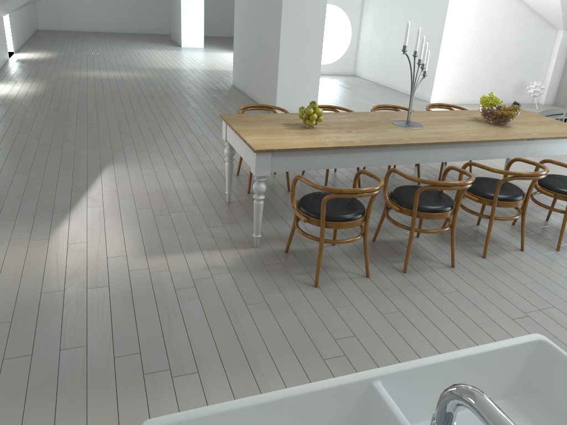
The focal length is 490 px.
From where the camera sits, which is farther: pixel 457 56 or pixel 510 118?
pixel 457 56

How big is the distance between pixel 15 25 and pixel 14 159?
9.14 m

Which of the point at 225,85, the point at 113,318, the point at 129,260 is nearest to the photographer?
the point at 113,318

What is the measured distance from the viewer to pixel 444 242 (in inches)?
158

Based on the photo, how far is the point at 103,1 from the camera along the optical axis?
17.7 metres

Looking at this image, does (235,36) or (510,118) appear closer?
(510,118)

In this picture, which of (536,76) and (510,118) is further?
(536,76)

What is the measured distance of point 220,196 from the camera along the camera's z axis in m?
4.59

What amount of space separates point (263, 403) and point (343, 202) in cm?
244

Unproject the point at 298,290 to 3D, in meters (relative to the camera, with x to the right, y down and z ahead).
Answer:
(0.10, 0.61, 3.22)

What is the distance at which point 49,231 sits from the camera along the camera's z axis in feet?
12.3

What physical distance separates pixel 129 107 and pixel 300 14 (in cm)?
295

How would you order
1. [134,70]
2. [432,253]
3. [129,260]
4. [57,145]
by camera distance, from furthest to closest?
[134,70] → [57,145] → [432,253] → [129,260]

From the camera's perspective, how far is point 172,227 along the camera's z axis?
394 centimetres

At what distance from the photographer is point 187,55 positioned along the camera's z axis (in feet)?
45.2

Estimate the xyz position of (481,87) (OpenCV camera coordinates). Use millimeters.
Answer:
(3908, -2174, 9690)

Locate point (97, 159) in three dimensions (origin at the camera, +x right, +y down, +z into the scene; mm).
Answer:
(-2010, -419, 5312)

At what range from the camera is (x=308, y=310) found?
3022 millimetres

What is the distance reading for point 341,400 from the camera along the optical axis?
42.4 inches

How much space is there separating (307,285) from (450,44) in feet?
24.0

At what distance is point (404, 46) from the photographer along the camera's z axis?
3.68 meters

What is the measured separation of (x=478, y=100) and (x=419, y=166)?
5.44 meters

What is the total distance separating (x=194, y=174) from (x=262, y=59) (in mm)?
3689
